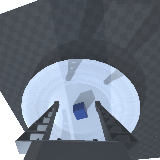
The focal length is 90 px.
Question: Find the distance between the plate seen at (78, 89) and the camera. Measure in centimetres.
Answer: Maybe 20.3 centimetres.

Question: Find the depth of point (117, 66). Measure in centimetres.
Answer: I'd estimate 18.9 centimetres.

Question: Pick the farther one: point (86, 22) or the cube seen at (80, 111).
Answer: I think the cube seen at (80, 111).

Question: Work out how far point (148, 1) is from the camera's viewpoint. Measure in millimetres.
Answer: The depth is 152 millimetres.

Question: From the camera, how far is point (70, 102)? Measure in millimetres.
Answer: 215 millimetres.

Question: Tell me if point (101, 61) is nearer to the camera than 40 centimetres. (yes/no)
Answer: yes

